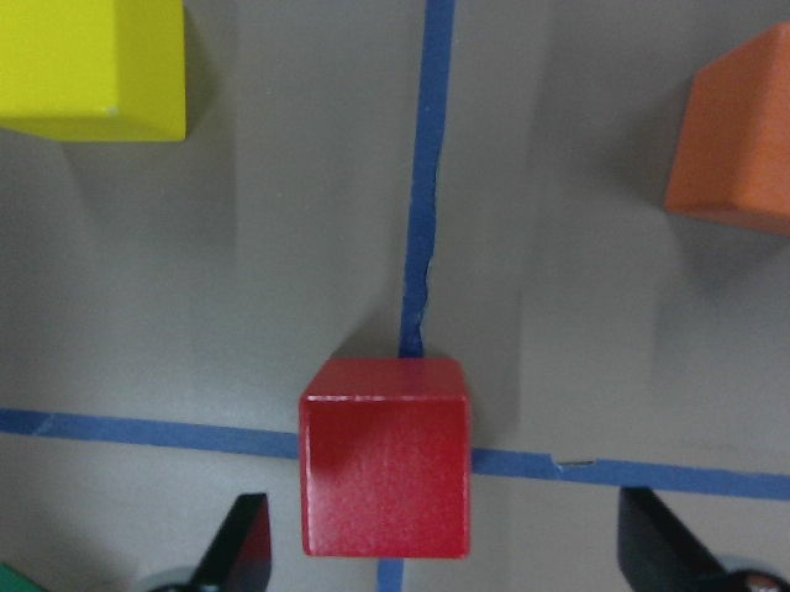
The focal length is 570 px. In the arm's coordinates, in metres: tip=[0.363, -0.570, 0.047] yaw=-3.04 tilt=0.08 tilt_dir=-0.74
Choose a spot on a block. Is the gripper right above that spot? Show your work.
Block: at (385, 458)
Spot straight below the gripper: (439, 493)
Gap right in the image ~ -0.015 m
Gap up in the image ~ 0.011 m
Image right, in the arm's axes = (cos(yaw), sin(yaw)) = (cos(-3.04), sin(-3.04)) = (-0.995, -0.101)
Image up, in the arm's axes = (-sin(yaw), cos(yaw)) = (0.101, -0.995)
Move = gap right * image right + gap up * image up = -0.015 * (-0.995, -0.101) + 0.011 * (0.101, -0.995) = (0.016, -0.009) m
New position = tip + move = (0.363, -0.570) + (0.016, -0.009) = (0.379, -0.579) m
Length of the move = sqrt(0.016**2 + (-0.009)**2) = 0.018 m
Lined up (within 0.02 m)? 0.018 < 0.02, so yes
